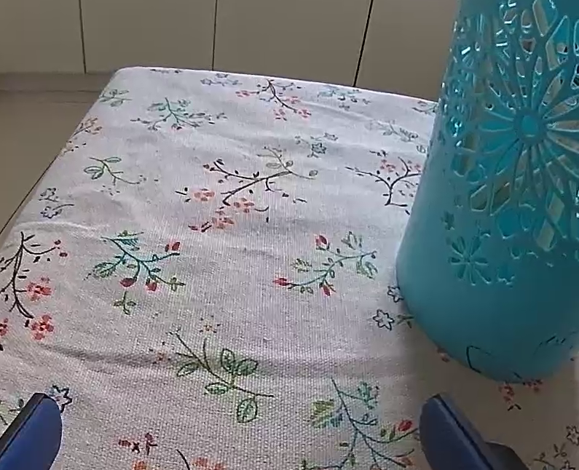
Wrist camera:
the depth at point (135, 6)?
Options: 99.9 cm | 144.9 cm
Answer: 99.9 cm
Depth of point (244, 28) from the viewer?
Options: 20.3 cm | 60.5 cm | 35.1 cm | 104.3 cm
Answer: 104.3 cm
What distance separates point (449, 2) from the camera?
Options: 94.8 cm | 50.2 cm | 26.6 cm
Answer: 94.8 cm
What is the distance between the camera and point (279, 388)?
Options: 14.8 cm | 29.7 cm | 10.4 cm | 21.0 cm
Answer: 14.8 cm
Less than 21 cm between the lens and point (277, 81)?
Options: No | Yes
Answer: No
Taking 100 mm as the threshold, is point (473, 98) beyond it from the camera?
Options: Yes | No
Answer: Yes
